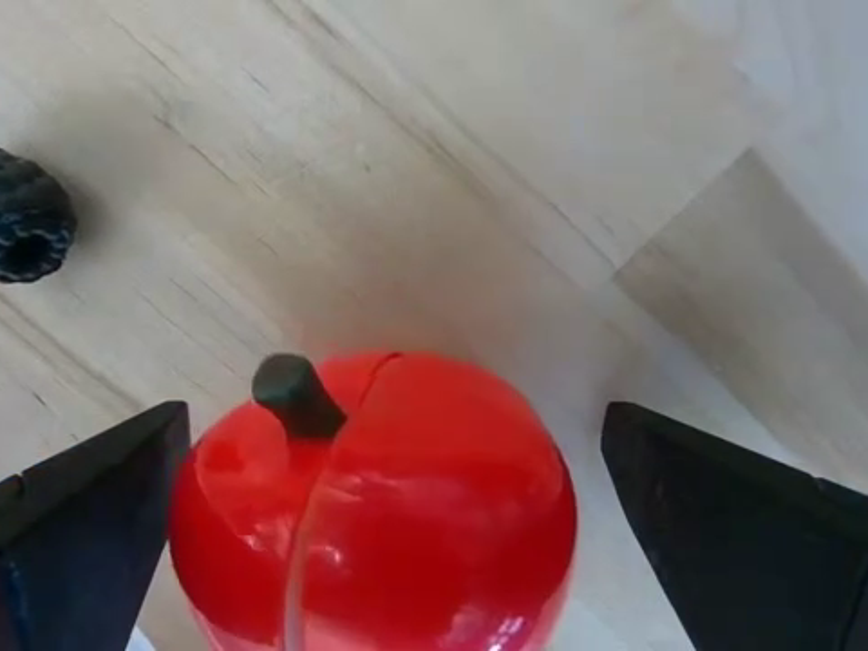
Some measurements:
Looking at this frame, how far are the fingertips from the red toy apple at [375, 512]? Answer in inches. 1.5
